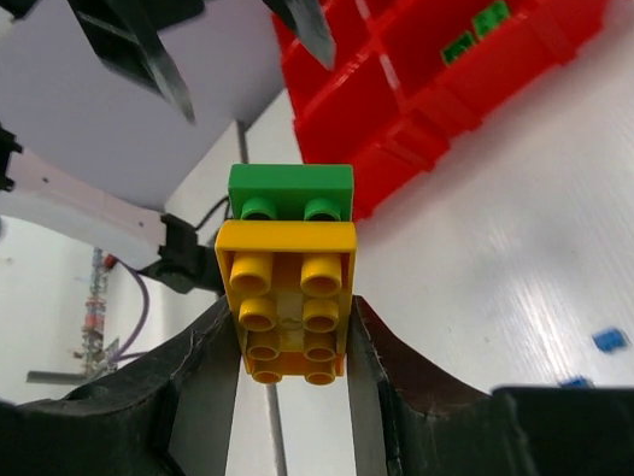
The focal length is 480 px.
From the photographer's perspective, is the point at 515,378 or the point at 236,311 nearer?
the point at 236,311

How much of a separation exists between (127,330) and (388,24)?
82.5cm

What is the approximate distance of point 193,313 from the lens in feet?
2.619

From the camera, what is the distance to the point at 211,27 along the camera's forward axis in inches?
27.65

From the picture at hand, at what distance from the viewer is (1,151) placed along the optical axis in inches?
17.99

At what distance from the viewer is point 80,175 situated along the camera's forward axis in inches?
35.19

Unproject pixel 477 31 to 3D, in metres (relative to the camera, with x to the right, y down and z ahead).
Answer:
(0.153, -0.195, 0.450)

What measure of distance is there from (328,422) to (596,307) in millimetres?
287

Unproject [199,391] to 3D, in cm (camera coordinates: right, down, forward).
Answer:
(-2.2, 2.9, 8.8)

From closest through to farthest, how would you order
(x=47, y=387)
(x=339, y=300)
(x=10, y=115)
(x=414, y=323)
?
(x=339, y=300), (x=414, y=323), (x=10, y=115), (x=47, y=387)

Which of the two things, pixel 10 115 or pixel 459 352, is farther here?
pixel 10 115

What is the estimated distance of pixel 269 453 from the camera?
54.9 centimetres

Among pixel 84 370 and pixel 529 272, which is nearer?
pixel 529 272

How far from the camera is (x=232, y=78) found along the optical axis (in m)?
0.782

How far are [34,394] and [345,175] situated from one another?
2436 millimetres

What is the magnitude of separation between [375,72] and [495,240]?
21.8cm

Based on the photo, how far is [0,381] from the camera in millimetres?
2036

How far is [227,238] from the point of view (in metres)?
0.107

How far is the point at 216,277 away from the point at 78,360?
195.1cm

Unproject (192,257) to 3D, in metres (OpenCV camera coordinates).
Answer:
(-0.167, 0.026, 0.630)

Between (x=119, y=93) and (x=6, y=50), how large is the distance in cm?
16.1

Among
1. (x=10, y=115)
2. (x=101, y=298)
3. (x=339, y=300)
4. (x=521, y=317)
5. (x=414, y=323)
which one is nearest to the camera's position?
(x=339, y=300)

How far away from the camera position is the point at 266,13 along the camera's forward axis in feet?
2.296
